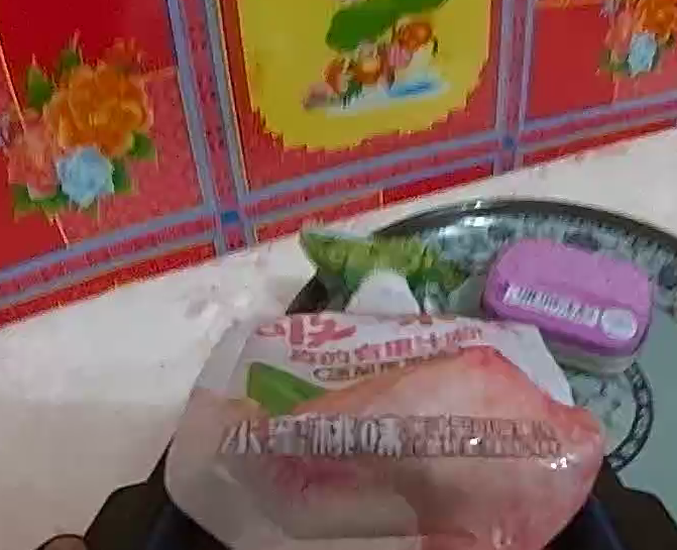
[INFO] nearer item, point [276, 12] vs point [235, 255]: Point [276, 12].
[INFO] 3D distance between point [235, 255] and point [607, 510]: 0.20 m.
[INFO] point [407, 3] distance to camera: 0.24 m.
